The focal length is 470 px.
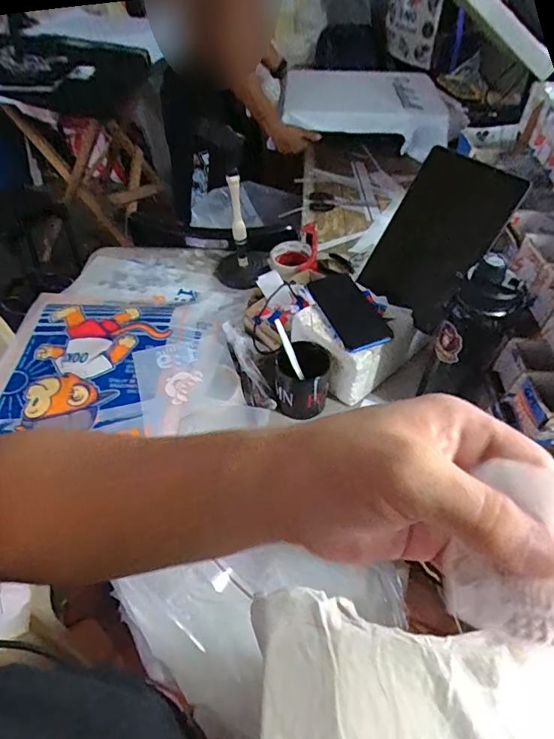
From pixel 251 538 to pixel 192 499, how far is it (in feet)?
0.111

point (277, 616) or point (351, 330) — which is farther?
point (351, 330)

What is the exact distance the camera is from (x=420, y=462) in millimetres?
160

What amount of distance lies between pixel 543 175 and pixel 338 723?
0.821m

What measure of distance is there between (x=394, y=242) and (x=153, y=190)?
6.856 feet

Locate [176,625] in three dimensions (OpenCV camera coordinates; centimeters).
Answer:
(-16.1, 41.1, 76.0)

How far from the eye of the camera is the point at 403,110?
1352 millimetres

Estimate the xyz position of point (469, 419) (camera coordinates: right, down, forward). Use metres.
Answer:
(0.080, 0.021, 0.195)

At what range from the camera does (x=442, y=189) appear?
2.408 ft

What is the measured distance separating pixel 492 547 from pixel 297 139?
4.402ft

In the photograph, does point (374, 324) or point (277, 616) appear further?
point (374, 324)

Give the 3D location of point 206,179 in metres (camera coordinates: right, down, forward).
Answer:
(-0.232, -0.626, 1.562)

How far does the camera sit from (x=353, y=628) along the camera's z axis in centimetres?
43.4

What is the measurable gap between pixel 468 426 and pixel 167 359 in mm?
684

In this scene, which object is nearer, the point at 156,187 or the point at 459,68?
the point at 459,68

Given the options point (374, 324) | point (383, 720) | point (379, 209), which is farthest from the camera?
point (379, 209)

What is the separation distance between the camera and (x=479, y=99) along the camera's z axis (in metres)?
1.803

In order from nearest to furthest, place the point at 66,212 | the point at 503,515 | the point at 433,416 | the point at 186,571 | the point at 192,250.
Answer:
the point at 503,515
the point at 433,416
the point at 186,571
the point at 192,250
the point at 66,212

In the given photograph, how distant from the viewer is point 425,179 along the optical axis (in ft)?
2.414

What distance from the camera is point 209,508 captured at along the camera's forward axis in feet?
0.738

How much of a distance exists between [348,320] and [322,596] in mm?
430

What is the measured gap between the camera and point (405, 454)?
16.4 centimetres

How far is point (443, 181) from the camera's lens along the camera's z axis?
2.396 feet
